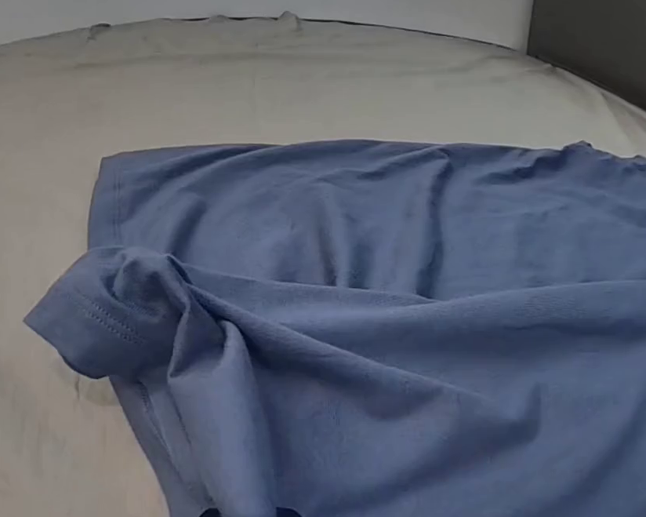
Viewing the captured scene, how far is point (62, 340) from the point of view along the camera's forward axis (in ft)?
0.492

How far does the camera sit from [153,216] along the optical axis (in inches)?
10.41

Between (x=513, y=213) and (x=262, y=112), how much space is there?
0.852 ft

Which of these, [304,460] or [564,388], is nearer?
[304,460]

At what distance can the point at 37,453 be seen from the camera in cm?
13.2

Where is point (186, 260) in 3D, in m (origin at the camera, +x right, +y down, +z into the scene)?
(-0.074, 0.000, 0.235)

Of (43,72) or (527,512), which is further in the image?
(43,72)

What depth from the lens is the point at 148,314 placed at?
0.505ft

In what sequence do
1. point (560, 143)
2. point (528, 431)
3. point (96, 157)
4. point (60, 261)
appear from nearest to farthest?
point (528, 431) → point (60, 261) → point (96, 157) → point (560, 143)

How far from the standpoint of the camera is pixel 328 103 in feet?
1.566

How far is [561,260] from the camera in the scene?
0.893 feet

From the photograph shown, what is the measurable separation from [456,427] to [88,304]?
5.88 inches

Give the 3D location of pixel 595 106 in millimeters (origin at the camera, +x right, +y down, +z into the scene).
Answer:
(530, -304, 748)

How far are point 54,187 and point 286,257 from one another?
0.192 m

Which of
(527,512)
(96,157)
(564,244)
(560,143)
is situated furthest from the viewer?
(560,143)

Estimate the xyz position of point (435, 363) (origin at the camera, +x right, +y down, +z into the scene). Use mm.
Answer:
(50, 45, 190)

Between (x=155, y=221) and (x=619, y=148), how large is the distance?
0.606 meters

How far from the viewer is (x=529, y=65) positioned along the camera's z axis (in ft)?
3.220

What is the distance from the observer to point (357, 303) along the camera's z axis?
20.4 cm

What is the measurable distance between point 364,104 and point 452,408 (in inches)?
15.60

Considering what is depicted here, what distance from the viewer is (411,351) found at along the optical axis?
0.191 metres

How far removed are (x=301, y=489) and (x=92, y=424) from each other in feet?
0.276

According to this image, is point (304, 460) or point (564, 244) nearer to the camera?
point (304, 460)
